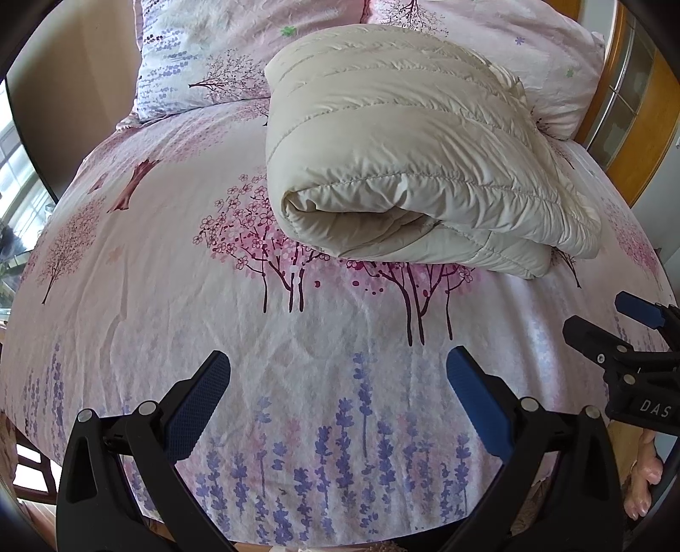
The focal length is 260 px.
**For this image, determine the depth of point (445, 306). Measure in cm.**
Estimated at 16.3 cm.

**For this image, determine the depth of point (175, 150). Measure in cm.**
The depth is 25.6 cm.

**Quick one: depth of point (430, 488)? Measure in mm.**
I'd estimate 101 mm.

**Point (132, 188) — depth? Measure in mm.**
Point (132, 188) sits about 218 mm away.

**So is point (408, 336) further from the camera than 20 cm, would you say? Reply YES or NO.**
NO

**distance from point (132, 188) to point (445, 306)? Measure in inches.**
About 13.2 in.

